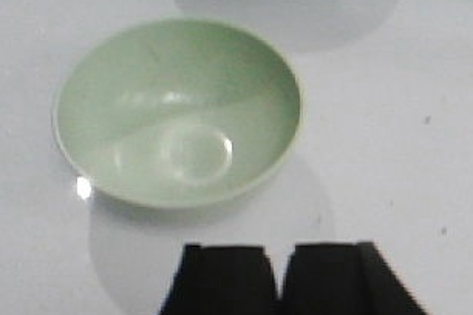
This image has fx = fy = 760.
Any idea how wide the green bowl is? 135 mm
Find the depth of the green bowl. 481 mm
